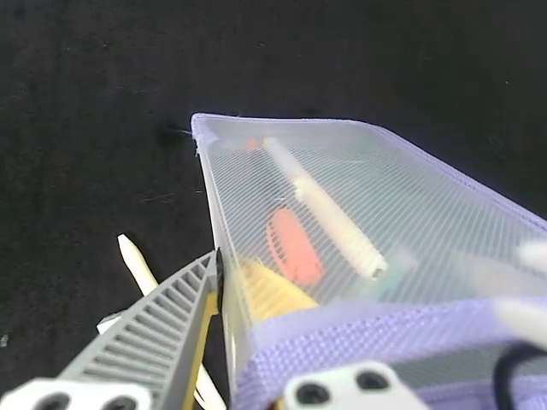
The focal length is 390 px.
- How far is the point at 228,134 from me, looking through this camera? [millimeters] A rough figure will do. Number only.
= 278
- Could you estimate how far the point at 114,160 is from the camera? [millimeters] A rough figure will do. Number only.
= 287
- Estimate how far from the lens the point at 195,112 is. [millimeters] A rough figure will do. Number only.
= 294
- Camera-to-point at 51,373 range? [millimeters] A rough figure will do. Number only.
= 270
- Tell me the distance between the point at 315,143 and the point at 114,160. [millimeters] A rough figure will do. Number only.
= 148
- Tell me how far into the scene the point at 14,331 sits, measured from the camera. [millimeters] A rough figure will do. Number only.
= 271
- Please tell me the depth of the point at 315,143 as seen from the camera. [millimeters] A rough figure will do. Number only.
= 276
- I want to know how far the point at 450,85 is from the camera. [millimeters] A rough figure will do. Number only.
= 310
